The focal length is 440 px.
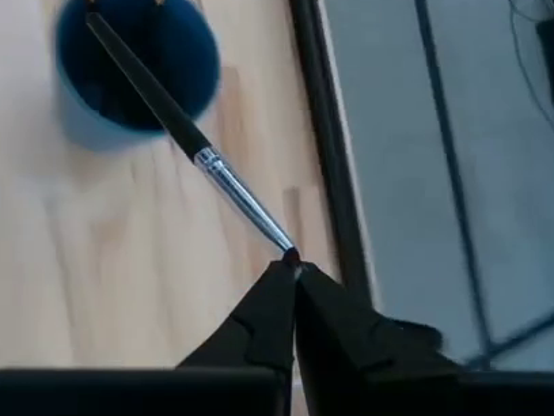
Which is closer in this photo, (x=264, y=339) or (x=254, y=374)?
(x=254, y=374)

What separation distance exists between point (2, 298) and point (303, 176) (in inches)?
10.48

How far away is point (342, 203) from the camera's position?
0.431 meters

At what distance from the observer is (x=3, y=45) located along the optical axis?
29.0 cm

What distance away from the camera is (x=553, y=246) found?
7.556 feet

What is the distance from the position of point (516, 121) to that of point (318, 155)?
2152 millimetres

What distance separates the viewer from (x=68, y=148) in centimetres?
30.9

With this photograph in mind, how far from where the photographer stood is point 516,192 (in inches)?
85.56

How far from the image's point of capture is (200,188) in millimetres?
363

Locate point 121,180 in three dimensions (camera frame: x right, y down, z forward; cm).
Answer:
(-11.8, -2.1, 32.9)

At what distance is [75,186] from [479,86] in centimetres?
214.6

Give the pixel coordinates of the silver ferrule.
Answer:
[249,210]

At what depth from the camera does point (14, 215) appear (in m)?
0.287

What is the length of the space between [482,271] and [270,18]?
1.865m

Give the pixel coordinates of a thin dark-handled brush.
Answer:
[173,120]

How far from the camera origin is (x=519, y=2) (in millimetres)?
2333

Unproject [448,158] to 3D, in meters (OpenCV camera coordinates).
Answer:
(0.727, -0.211, 1.917)

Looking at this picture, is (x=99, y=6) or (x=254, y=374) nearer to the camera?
(x=254, y=374)

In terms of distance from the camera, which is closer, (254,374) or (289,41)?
(254,374)
